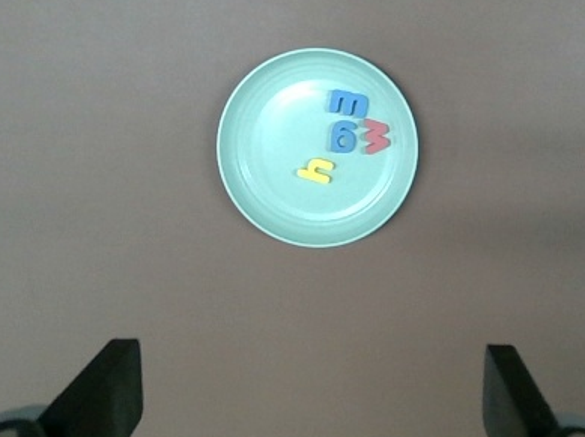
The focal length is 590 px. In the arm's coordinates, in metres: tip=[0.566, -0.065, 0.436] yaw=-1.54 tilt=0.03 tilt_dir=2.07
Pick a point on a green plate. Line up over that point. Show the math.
Green plate: at (318, 147)
Going straight down, the gripper lands at: (353, 170)
Gap right in the image ≈ -0.035 m
Gap up in the image ≈ 0.024 m
Image right, in the arm's axes = (cos(yaw), sin(yaw)) = (cos(-1.54), sin(-1.54)) = (0.031, -1.000)
Image up, in the arm's axes = (-sin(yaw), cos(yaw)) = (1.000, 0.031)
Move = gap right × image right + gap up × image up = -0.035 × (0.031, -1.000) + 0.024 × (1.000, 0.031) = (0.023, 0.036) m
Target = tip + move = (0.566, -0.065) + (0.023, 0.036) = (0.589, -0.029) m
Distance to move = √(0.023² + 0.036²) = 0.043 m
Lined up before moving (within 0.02 m)? 0.043 ≥ 0.02, so no
